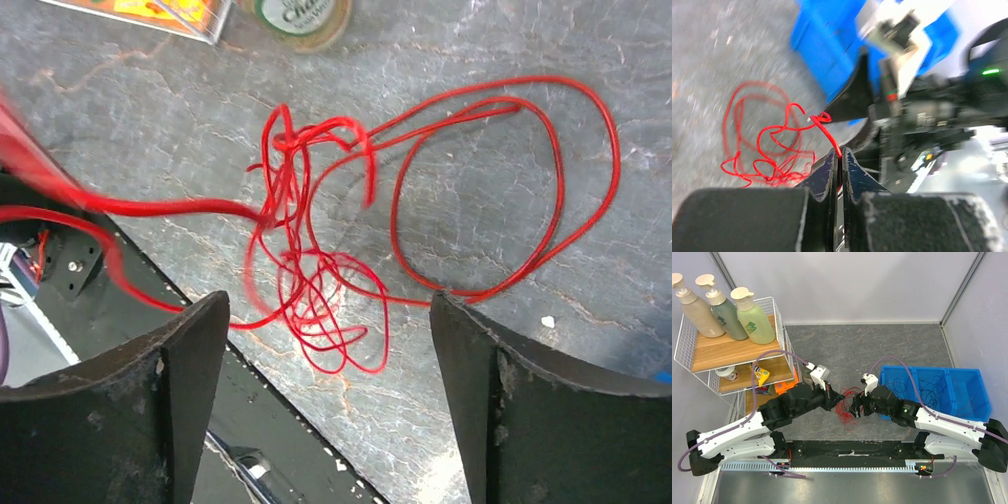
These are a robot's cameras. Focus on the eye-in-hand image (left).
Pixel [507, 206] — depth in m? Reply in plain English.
I'd say 0.238 metres.
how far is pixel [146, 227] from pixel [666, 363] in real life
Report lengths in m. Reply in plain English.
Looks like 0.364 metres.
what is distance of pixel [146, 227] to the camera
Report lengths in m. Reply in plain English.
About 0.345 metres from the camera.
